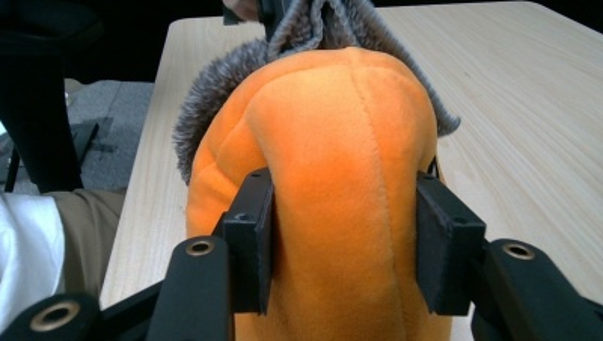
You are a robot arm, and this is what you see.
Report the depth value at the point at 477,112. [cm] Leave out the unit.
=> 31.6
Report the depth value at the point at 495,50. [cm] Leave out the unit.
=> 41.5
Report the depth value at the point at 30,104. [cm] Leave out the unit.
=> 39.9
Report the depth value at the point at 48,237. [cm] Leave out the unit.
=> 29.0
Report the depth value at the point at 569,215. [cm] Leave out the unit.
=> 22.6
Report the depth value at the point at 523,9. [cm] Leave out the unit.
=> 52.8
